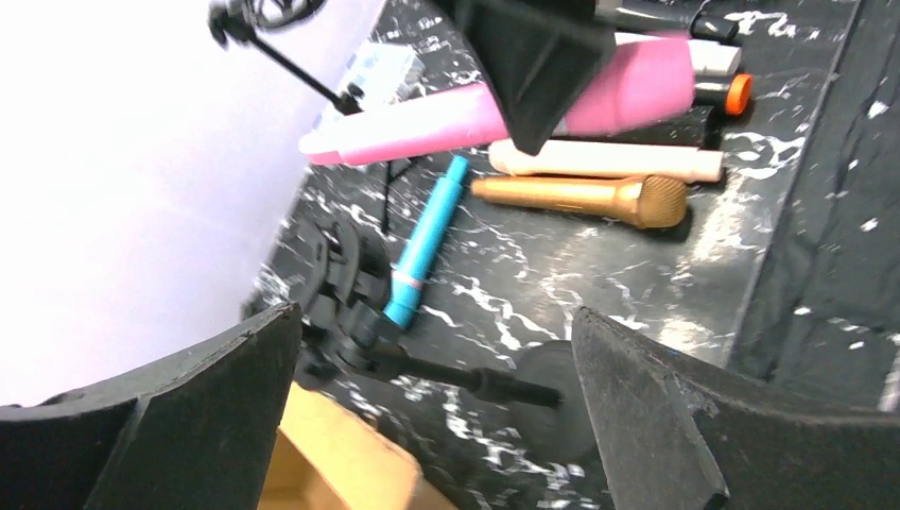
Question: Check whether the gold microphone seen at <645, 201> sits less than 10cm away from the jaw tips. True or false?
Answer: false

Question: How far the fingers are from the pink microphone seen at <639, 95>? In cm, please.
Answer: 15

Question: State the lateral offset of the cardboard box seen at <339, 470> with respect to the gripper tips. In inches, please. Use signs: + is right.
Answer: -3

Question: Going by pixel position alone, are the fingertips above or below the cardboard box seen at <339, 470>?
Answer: above

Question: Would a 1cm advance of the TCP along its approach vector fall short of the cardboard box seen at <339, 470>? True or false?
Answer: true

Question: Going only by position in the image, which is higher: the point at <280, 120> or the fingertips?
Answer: the point at <280, 120>

